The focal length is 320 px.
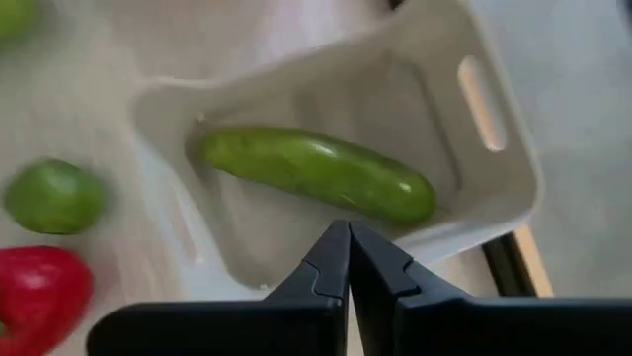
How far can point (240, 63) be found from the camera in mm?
238

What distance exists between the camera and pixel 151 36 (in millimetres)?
234

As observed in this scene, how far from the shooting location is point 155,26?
9.25 inches

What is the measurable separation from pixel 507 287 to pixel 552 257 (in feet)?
0.148

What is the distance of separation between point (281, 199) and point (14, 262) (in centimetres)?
15.9

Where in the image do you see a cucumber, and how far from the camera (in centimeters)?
(318, 173), 19.9 centimeters

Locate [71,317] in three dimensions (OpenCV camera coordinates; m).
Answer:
(-0.147, 0.081, 0.185)

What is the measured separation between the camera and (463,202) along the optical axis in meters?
0.223

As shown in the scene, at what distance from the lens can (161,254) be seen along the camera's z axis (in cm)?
23.1

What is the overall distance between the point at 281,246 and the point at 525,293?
0.599 feet

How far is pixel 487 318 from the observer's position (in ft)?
0.113

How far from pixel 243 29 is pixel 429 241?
199mm

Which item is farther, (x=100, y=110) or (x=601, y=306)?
(x=100, y=110)

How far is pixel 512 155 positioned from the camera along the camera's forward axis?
7.05 inches

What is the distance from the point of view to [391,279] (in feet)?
0.216

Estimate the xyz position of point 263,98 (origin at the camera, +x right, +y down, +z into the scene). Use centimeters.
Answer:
(-4.1, -5.7, 22.5)

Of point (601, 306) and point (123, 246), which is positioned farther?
point (123, 246)
